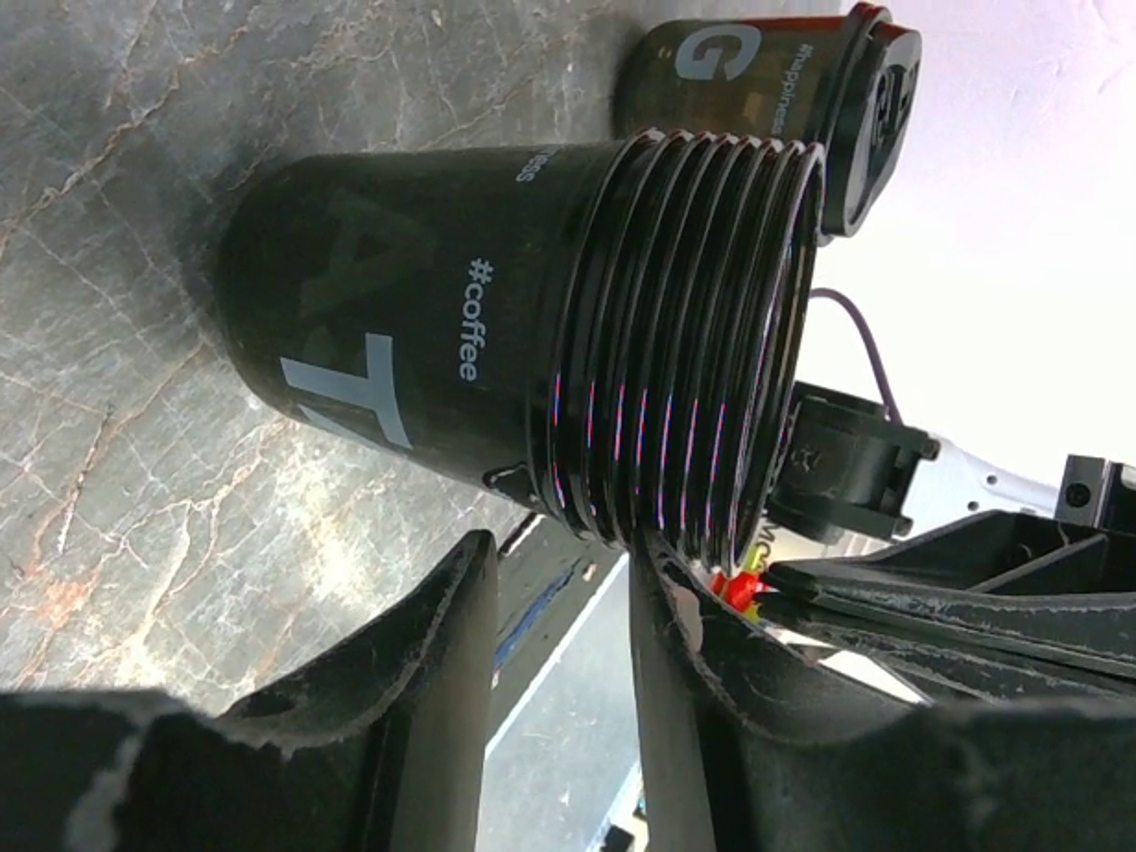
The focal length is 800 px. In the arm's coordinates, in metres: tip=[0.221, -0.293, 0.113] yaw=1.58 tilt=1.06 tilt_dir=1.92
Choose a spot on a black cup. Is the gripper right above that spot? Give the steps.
Black cup: pixel (515, 312)
Where the gripper would land: (187, 401)
Gap right in the picture ~ 0.011 m
Gap up in the picture ~ 0.040 m
Picture right, in the arm's axes = (cos(yaw), sin(yaw)) = (cos(1.58), sin(1.58)) = (-0.009, 1.000)
Picture up, in the arm's axes = (-sin(yaw), cos(yaw)) = (-1.000, -0.009)
Move = gap right * picture right + gap up * picture up = 0.011 * (-0.009, 1.000) + 0.040 * (-1.000, -0.009) = (-0.040, 0.011) m
Target = tip + move = (0.221, -0.293) + (-0.040, 0.011) = (0.181, -0.282) m
Distance to move = sqrt((-0.040)**2 + 0.011**2) = 0.041 m
Lined up (within 0.02 m)? 0.041 >= 0.02, so no
